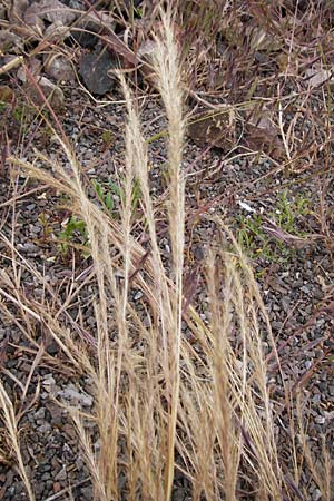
How far back from the lens is the small rock near (x=97, y=71)?
The camera is 47.2 inches from the small rock near (x=97, y=71).
Depth check: is the surface at (x=66, y=267) in front of the surface at (x=84, y=70) from the camera's point of view? True or false?
true
From this vantage point, how far off is the small green plant near (x=283, y=222)?
It's 44.2 inches away.
Need depth of the surface at (x=313, y=297) from the camera.
Roughly 41.6 inches from the viewpoint.
In this picture, how far from the camera is the surface at (x=56, y=246)?
About 41.2 inches from the camera.
need distance the small rock near (x=97, y=71) to the surface at (x=56, y=246)
Estimated: 10.2 inches.
How far is the small green plant near (x=283, y=222) from the surface at (x=313, y=297)?
Close to 4.2 inches.
The surface at (x=66, y=267) and the surface at (x=84, y=70): distance?
About 11.2 inches apart.
